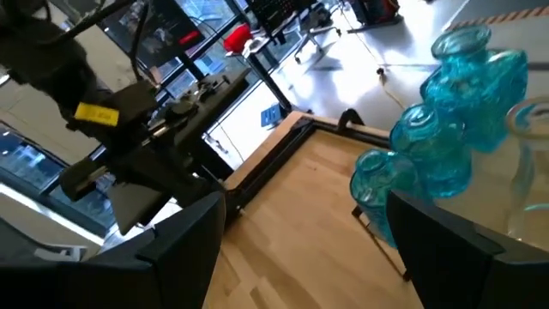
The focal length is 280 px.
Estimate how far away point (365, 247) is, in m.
0.47
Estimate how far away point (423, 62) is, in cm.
218.7
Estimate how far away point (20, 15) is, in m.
0.26
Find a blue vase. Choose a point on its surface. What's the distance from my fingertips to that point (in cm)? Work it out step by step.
Where the fingertips would meet: pixel (307, 201), depth: about 10.9 cm
Blue vase: pixel (425, 137), depth: about 25.2 cm
Forward = object depth - fingertip depth = 25.2 - 10.9 = 14.3 cm
Right of the fingertips: about 12.2 cm
Down from the fingertips: about -3.3 cm
Distance = sqrt(forward^2 + right^2 + down^2) = sqrt(14.3^2 + 12.2^2 + (-3.3)^2) = 19.1 cm
